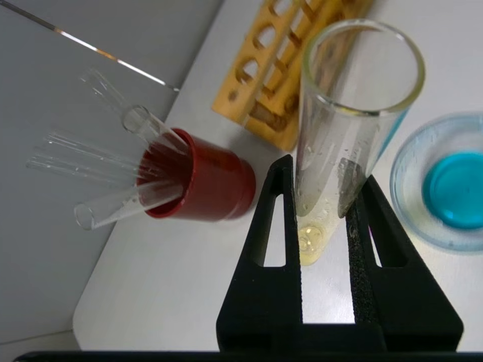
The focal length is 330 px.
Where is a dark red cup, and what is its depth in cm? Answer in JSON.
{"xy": [215, 175], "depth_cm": 28.8}
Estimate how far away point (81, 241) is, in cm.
45.5
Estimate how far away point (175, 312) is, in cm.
37.6
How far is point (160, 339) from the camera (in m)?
0.382
